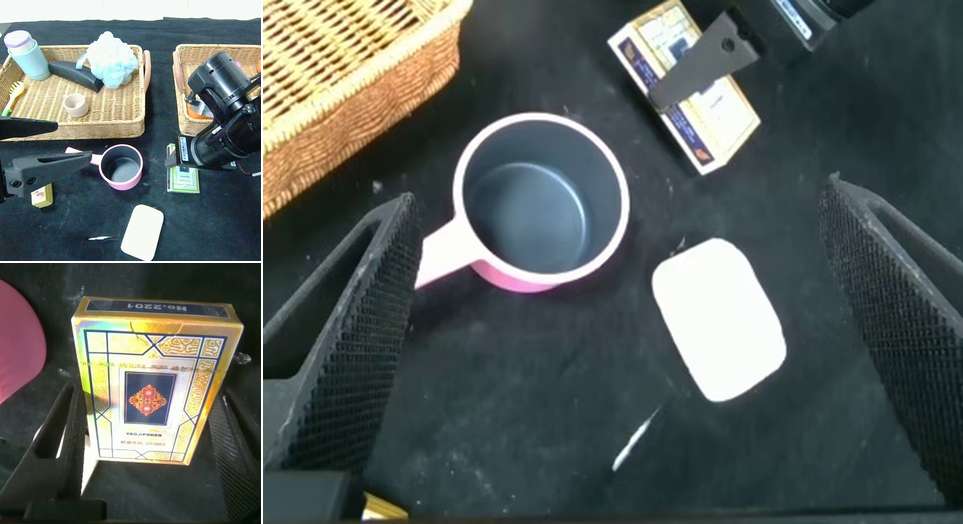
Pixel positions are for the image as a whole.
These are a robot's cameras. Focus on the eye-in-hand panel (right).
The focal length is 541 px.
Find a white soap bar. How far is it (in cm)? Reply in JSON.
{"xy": [720, 320], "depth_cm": 30.6}
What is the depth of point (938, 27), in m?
0.468
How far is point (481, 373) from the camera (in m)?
0.281
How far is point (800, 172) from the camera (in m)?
0.378
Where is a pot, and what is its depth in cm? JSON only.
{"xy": [543, 205], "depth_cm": 31.1}
